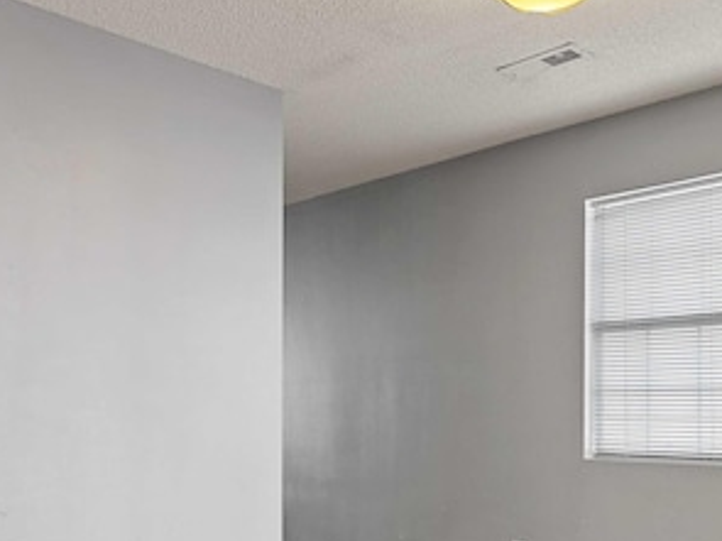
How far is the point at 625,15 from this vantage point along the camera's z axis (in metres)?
3.14

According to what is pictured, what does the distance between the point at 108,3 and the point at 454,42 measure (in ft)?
4.12

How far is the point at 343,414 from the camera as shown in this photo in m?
5.55

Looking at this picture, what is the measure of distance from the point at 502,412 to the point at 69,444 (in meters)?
2.28

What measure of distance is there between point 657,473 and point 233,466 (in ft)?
6.27

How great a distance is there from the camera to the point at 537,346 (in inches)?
173

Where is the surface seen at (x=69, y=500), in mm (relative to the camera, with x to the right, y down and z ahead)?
(-1039, 833, 3095)

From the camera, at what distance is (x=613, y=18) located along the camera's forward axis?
316 cm

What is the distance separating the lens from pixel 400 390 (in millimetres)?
5135

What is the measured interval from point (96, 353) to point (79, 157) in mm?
715

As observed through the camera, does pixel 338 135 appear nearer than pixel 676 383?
No

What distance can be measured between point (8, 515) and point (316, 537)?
2966 mm

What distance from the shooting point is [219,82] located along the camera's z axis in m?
3.77

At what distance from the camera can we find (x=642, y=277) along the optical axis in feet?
13.2

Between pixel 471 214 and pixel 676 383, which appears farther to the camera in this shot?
pixel 471 214

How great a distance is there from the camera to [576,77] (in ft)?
12.2

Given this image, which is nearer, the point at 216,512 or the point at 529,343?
the point at 216,512

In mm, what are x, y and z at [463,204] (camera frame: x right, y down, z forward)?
(593, -362, 4889)

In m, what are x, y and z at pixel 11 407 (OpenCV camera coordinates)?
(-1.19, 0.48, 3.01)

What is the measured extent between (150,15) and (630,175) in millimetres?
2221

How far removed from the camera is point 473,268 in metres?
4.78
